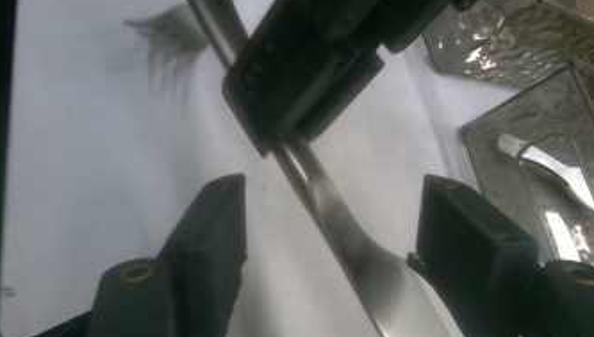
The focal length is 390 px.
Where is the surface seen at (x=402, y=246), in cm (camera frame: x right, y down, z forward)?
(5.4, 4.0, 19.8)

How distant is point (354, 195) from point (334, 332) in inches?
2.61

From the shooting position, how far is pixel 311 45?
0.088 meters

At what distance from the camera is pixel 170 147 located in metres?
0.154

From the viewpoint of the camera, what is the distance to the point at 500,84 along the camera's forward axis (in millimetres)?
317

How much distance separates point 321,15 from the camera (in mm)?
80

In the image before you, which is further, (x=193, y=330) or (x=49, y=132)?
(x=49, y=132)

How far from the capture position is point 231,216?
8.0cm

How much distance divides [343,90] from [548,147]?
0.542 ft

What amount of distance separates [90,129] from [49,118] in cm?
1.3

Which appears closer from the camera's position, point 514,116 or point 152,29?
point 152,29

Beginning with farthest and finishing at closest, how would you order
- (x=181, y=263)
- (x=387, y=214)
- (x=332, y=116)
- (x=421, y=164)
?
(x=421, y=164)
(x=387, y=214)
(x=332, y=116)
(x=181, y=263)

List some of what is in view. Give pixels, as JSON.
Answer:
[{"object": "handle", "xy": [348, 250]}]

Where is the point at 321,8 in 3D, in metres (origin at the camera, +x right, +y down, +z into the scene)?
(0.005, -0.032, 0.079)

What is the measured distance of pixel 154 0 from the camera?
0.583 ft

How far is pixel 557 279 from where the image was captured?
6.2cm

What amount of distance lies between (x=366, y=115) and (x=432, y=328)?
0.155 m

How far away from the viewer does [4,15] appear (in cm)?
14.8
